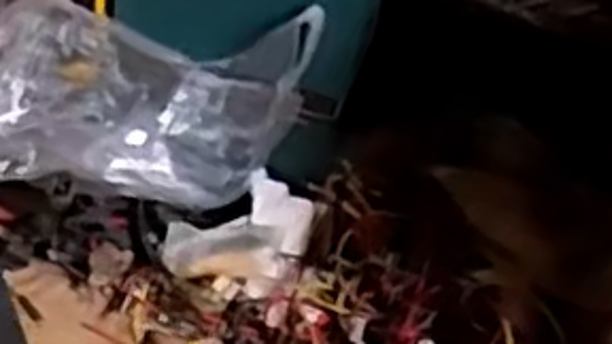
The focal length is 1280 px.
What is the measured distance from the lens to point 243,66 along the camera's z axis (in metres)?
1.149

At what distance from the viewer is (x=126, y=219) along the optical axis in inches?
46.46

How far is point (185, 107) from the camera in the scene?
1.154m

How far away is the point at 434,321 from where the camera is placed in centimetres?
111.0

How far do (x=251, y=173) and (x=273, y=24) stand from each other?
0.143m

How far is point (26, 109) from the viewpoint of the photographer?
1.161 m

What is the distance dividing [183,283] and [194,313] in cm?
3.2

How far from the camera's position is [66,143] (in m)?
1.158

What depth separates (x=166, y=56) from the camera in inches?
45.66

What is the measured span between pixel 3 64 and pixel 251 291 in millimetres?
306

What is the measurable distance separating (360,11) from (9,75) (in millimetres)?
319

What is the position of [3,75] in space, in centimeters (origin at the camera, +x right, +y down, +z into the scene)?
(-27.3, -8.8, 115.0)

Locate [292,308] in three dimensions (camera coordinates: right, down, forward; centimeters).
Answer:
(-1.2, 12.4, 115.8)

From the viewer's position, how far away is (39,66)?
116.8 centimetres

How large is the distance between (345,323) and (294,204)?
138 mm

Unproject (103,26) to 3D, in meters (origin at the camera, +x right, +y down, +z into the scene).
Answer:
(-0.187, -0.134, 1.185)

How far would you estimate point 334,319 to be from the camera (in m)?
1.147

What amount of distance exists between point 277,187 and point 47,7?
27.1 cm
